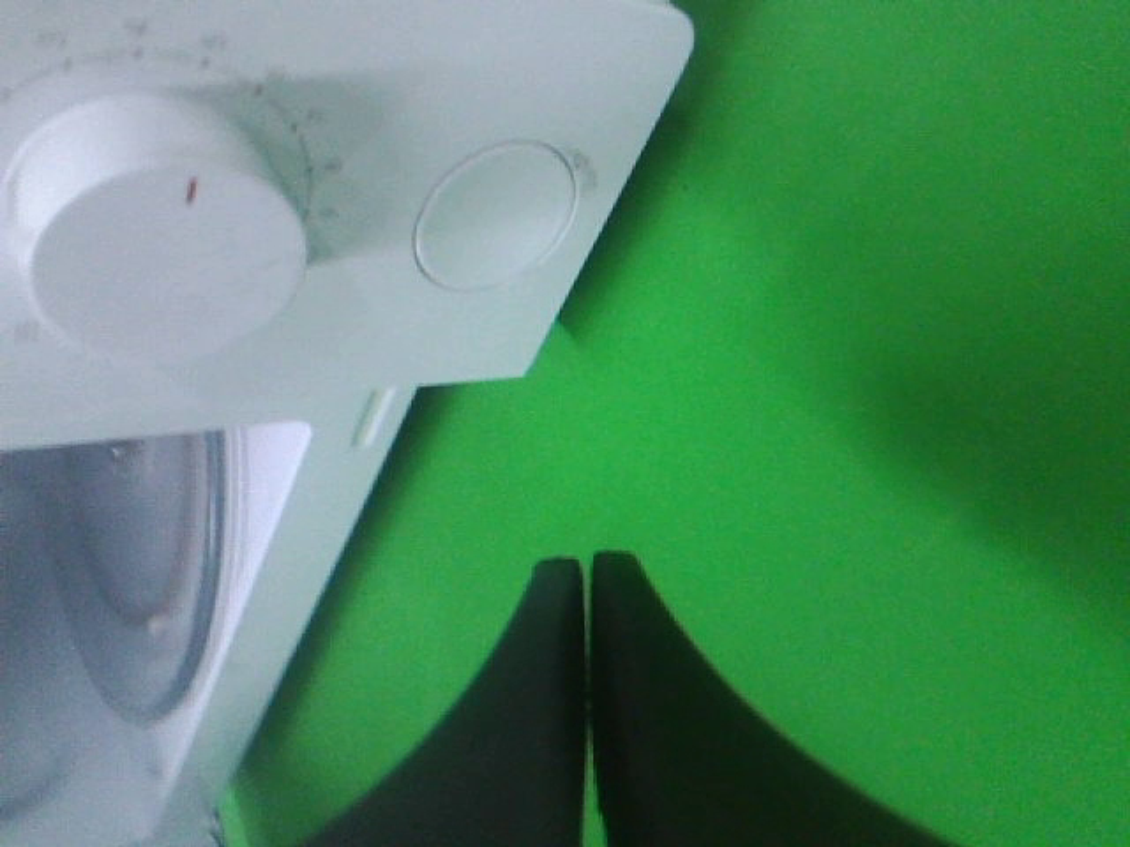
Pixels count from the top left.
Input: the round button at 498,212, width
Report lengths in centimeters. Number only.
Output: 3.3
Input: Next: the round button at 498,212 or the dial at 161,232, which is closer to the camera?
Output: dial
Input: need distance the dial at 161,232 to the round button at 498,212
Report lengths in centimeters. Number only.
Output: 6.5
